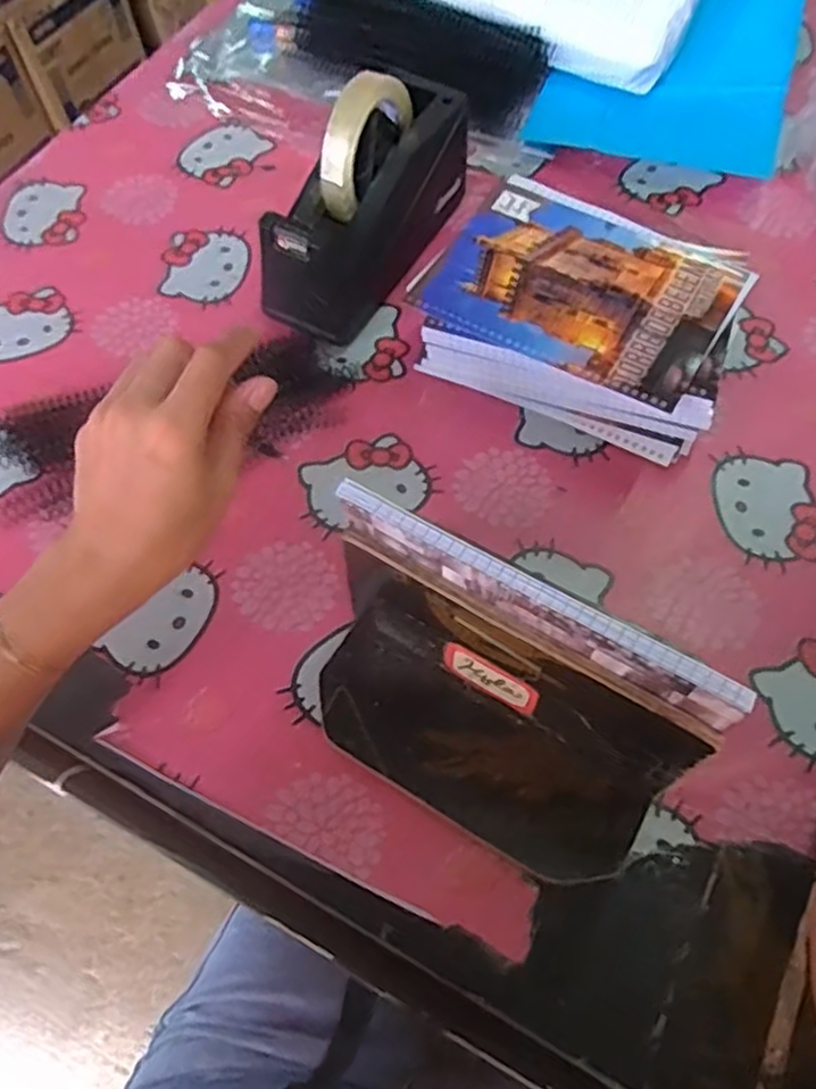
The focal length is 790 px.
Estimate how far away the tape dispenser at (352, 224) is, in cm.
58.3
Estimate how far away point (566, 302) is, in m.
0.538
